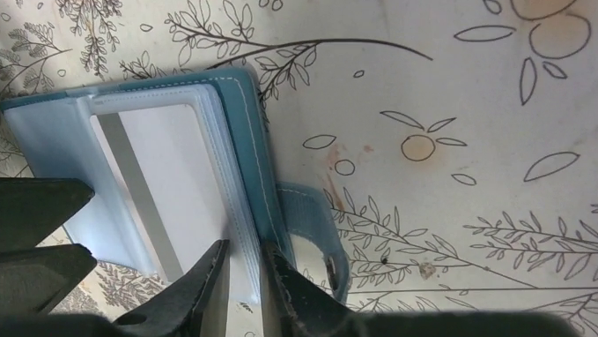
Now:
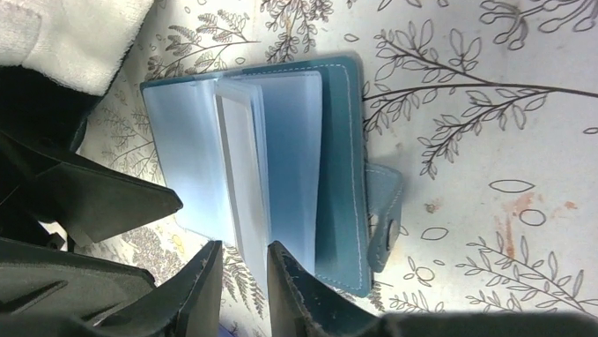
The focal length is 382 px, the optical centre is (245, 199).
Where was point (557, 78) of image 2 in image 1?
[318, 30]
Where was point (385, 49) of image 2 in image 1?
[177, 33]
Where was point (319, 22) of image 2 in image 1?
[114, 17]
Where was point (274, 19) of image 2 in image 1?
[76, 23]
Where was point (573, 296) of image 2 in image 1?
[398, 233]
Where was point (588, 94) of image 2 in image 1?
[345, 40]
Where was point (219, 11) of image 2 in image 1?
[25, 25]
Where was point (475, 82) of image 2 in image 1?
[258, 48]
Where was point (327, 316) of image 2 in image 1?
on the gripper
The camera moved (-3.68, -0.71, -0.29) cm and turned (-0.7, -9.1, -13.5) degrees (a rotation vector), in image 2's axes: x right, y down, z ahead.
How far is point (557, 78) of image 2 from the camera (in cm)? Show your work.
In image 1: (318, 30)
Lens distortion: small
Without the rotation = (318, 30) rotated by (0.7, 9.1, 13.5) degrees = (425, 46)
Parallax in x = 425 − 557 = -132 px
Pixels from centre = 425 − 245 = 180 px
Depth = (focal length × move right − pixels from centre × move ahead) / parallax = (382 × (-3.68) − 180 × (-0.29)) / (-132) = (-1405.76 − (-52.2)) / (-132) = -1353.56 / (-132) = 10.3 cm
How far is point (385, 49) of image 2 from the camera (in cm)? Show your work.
In image 1: (177, 33)
Lens distortion: small
Without the rotation = (177, 33) rotated by (0.7, 9.1, 13.5) degrees = (278, 25)
Parallax in x = 278 − 385 = -107 px
Pixels from centre = 278 − 245 = 33 px
Depth = (focal length × move right − pixels from centre × move ahead) / parallax = (382 × (-3.68) − 33 × (-0.29)) / (-107) = (-1405.76 − (-9.57)) / (-107) = -1396.19 / (-107) = 13.0 cm
